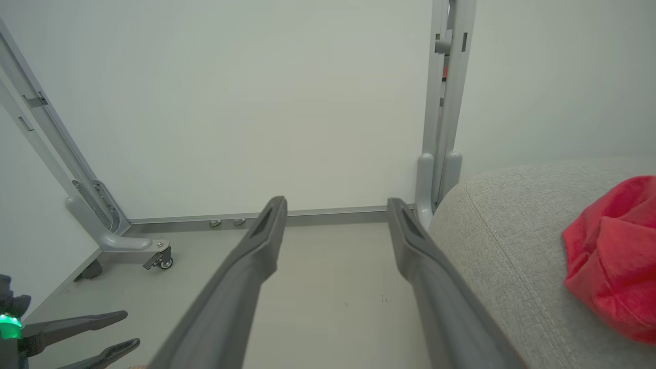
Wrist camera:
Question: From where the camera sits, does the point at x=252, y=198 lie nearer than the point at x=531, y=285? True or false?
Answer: False.

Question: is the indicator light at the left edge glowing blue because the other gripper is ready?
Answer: The light at the left edge is green, not blue, and the photo doesn't show what it signals.

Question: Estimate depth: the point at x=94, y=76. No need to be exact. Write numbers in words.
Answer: Twenty-two inches.

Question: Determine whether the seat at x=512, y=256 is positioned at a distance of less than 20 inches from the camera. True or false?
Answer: True.

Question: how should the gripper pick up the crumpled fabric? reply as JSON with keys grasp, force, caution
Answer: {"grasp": "pinch a raised fold from above", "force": "light to moderate", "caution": "avoid snagging the upholstery underneath"}

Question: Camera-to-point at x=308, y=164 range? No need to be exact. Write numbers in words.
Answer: Twenty-five inches.

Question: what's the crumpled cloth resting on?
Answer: the light grey upholstered surface

